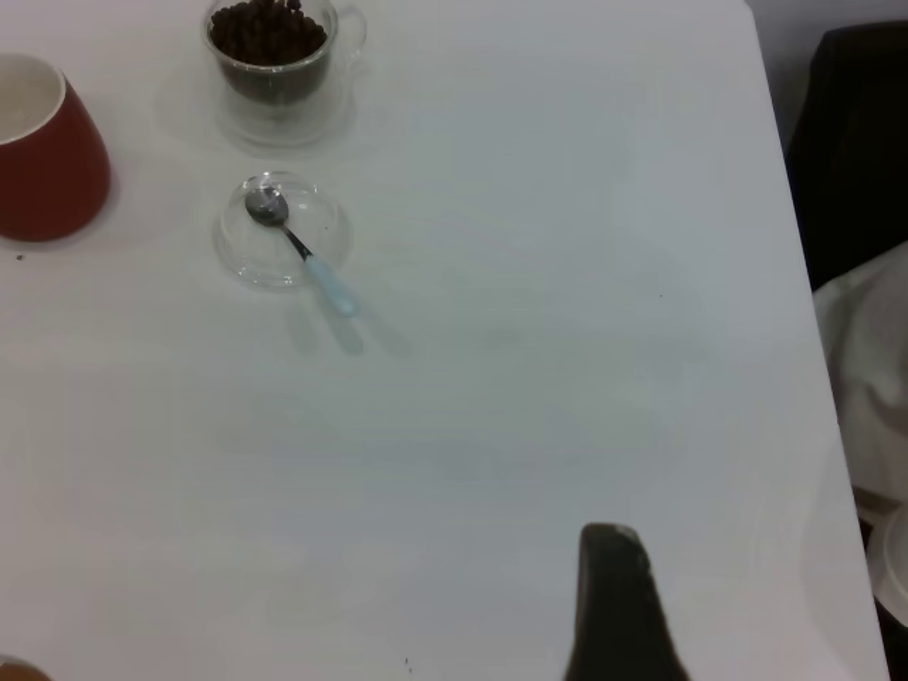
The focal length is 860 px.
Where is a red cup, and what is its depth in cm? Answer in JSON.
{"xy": [44, 149], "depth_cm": 49.7}
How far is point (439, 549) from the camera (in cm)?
47.3
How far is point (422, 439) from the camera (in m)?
0.51
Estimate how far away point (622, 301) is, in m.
0.57
